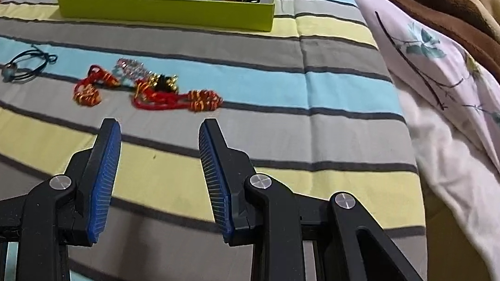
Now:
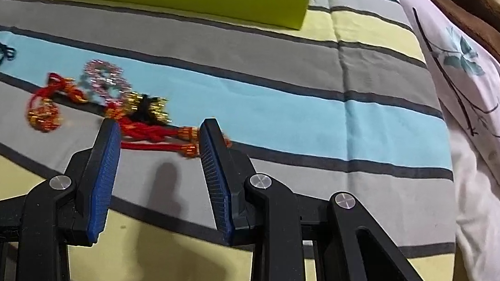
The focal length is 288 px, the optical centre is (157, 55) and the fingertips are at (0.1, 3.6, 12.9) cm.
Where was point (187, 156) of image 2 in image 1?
[194, 111]
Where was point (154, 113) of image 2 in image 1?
[169, 85]
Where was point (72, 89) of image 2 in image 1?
[108, 77]
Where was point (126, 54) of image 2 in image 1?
[143, 54]
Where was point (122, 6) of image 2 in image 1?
[135, 24]
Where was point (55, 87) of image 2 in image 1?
[95, 77]
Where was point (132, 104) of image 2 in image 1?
[153, 81]
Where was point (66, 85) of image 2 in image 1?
[104, 74]
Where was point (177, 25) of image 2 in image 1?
[178, 33]
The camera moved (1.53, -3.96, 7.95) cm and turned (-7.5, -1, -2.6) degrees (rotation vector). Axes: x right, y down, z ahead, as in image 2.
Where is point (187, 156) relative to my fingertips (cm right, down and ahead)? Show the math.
Match in image 1: (194, 111)
Lens distortion: small
Corrected for the turn = (194, 111) rotated by (7.5, 1, 2.6) degrees = (197, 74)
Parallax in y = 74 - 156 = -82 px
Pixels from centre = 74 - 55 = 19 px
Depth = (focal length × move down - pixels from centre × move ahead) / parallax = (288 × (-3.96) - 19 × 7.95) / (-82) = (-1140.48 - 151.05) / (-82) = -1291.53 / (-82) = 15.8 cm
Right of the camera ≈ 1.7 cm
Down from the camera ≈ 5.8 cm
Offset = (right, down, depth) - fingertips = (1.7, 5.8, 15.8) - (0.1, 3.6, 12.9) = (1.6, 2.2, 2.9) cm
Between the fingers? no
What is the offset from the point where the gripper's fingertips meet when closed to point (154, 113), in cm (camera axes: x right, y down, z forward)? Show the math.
Match in image 1: (169, 85)
Lens distortion: small
Corrected for the turn = (169, 85) rotated by (7.5, 1, 2.6) degrees = (173, 48)
Parallax in y = 48 - 113 = -65 px
Pixels from centre = 48 - 55 = -7 px
Depth = (focal length × move down - pixels from centre × move ahead) / parallax = (288 × (-3.96) - (-7) × 7.95) / (-65) = (-1140.48 - (-55.65)) / (-65) = -1084.83 / (-65) = 16.7 cm
Right of the camera = (x - centre x) × depth / focal length = (154 - 157) × 16.7 / 288 = -0.2 cm
Down from the camera = (y - centre y) × depth / focal length = (113 - 55) × 16.7 / 288 = 3.4 cm
Offset = (right, down, depth) - fingertips = (-0.2, 3.4, 16.7) - (0.1, 3.6, 12.9) = (-0.3, -0.2, 3.8) cm
Between the fingers? no
